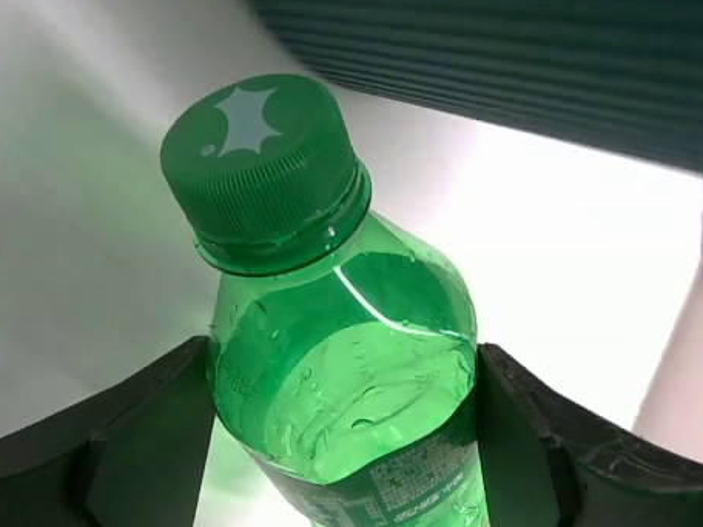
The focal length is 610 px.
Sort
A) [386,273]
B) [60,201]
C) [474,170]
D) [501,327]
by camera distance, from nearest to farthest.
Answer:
1. [386,273]
2. [60,201]
3. [474,170]
4. [501,327]

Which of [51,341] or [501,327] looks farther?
[501,327]

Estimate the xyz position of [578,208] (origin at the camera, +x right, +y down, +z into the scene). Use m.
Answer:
(0.162, -0.039, 0.429)

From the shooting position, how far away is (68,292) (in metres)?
0.157

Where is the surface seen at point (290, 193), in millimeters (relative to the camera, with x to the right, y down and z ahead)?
(-9, -11, 92)

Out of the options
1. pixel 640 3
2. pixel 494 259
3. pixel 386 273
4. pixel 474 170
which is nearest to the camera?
pixel 640 3

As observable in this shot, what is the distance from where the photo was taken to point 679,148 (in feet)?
0.358

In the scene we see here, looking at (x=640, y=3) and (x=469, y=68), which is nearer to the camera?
(x=640, y=3)

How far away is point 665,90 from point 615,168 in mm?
406

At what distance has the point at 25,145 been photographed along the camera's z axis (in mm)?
140

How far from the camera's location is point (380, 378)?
4.48 inches

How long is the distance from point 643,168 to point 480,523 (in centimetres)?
45.7

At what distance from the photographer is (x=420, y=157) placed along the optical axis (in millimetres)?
261

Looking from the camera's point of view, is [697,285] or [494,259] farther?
[697,285]

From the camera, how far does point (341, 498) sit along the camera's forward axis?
0.406 ft

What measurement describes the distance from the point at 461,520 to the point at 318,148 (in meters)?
0.111

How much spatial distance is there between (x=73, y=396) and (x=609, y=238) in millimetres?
452

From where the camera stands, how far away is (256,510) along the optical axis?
23.8 centimetres

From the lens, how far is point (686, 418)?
32.94 inches

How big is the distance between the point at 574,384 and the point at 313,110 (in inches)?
19.77

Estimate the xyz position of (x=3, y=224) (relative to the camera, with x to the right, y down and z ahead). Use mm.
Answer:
(-80, -9, 141)

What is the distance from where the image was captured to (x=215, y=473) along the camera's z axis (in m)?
0.215

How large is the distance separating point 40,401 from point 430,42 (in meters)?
0.132
